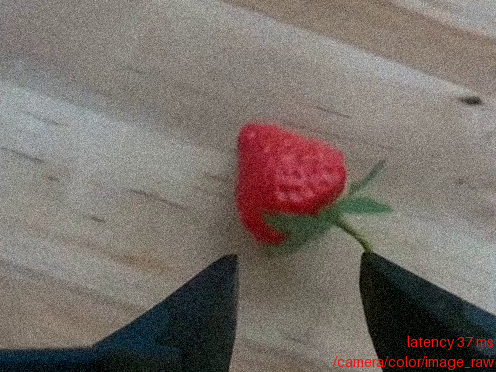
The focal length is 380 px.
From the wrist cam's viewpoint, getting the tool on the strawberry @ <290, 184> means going up.
